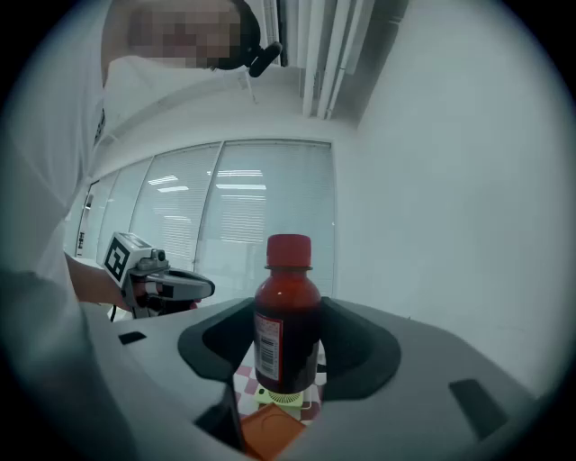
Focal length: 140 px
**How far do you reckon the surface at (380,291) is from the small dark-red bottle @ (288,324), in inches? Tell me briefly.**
Close to 36.5 inches.

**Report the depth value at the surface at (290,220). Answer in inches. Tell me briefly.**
Maybe 40.5 inches.

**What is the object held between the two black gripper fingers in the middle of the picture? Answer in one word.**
Bottle

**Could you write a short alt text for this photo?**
A gripper holds a dark bottle with a red cap while a person in white stands at the left, holding another device.

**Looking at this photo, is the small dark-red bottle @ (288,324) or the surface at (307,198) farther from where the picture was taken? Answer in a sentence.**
That's the surface at (307,198).

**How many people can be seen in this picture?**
Just one person.

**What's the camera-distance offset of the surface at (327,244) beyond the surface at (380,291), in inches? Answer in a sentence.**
Depth difference is 10.4 inches.

